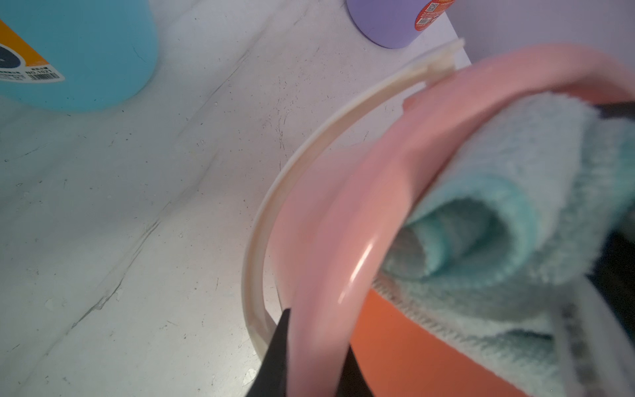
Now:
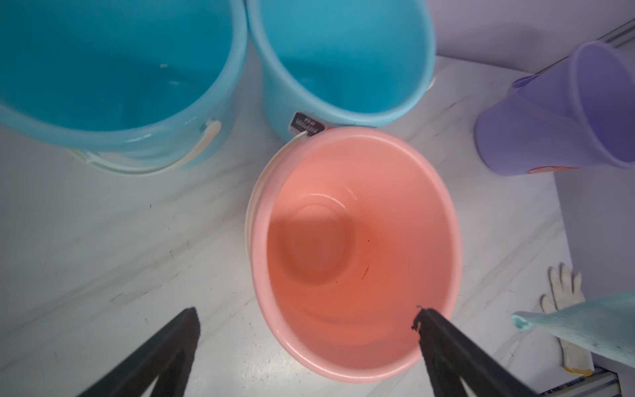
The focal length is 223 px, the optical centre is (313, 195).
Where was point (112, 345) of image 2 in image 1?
out of view
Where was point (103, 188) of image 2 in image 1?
out of view
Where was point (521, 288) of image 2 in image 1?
hidden
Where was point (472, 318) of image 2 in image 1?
hidden
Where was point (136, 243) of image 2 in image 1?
out of view
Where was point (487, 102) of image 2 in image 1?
out of view
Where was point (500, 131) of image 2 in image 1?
out of view
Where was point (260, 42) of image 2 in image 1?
out of view
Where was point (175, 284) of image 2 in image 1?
out of view
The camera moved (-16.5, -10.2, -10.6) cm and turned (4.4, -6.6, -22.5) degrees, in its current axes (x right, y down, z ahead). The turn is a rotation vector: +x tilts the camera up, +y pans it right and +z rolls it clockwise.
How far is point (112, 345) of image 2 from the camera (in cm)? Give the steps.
Match in image 1: out of view, so can't triangulate
Estimated depth: about 28.8 cm
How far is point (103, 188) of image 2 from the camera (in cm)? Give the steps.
Match in image 1: out of view, so can't triangulate
Estimated depth: about 31.1 cm
